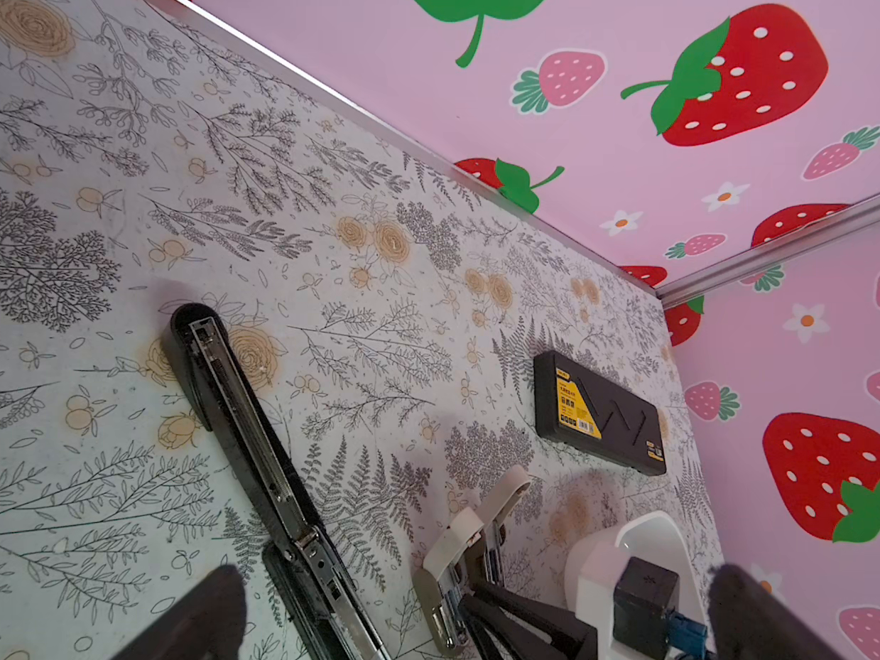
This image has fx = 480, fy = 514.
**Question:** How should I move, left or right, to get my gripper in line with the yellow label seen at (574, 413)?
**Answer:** Right

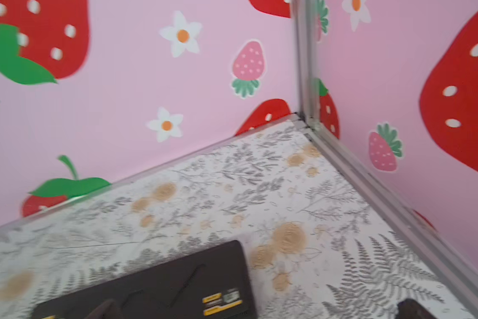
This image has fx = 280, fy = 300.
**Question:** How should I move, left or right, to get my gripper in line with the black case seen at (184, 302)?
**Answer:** Left

